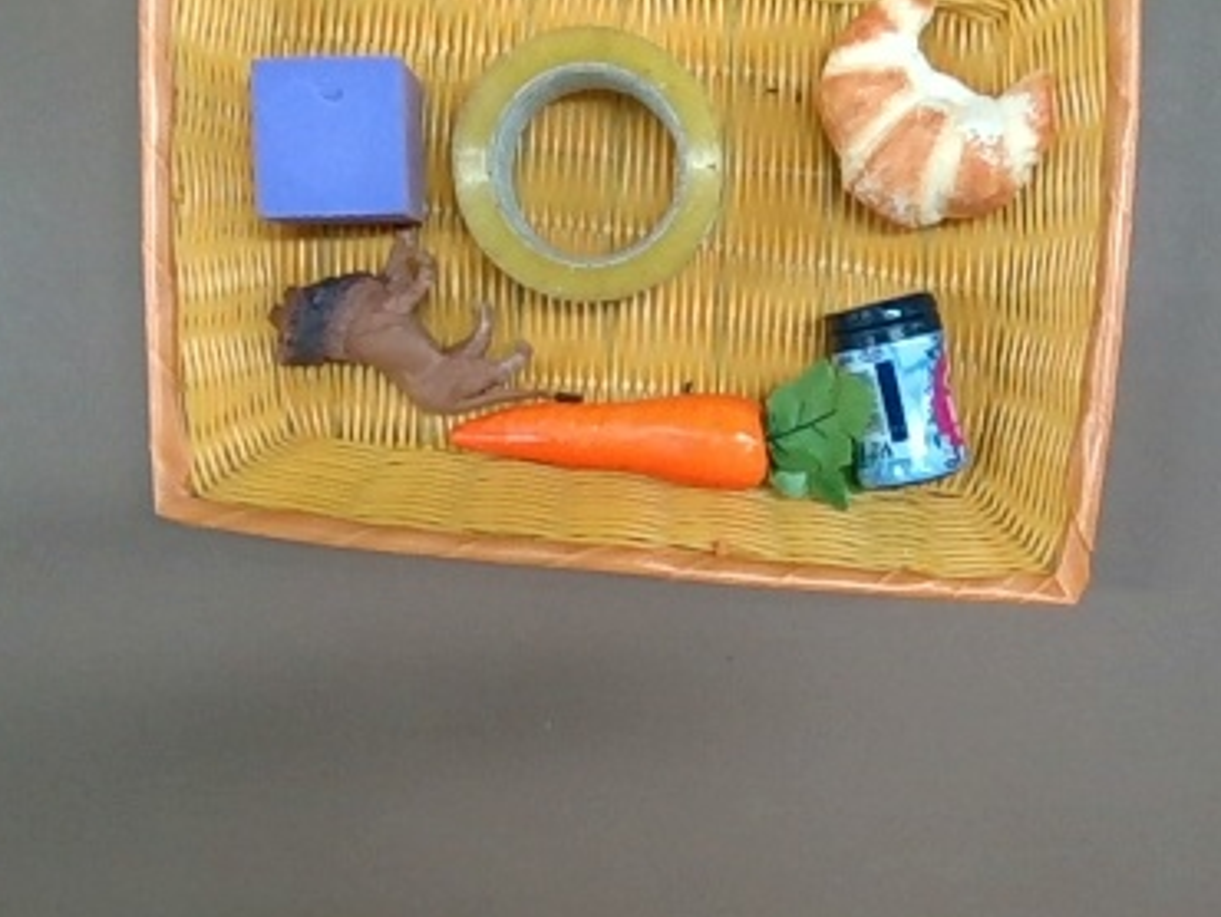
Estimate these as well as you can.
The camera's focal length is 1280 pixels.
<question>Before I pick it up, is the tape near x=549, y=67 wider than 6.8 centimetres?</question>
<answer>Yep.</answer>
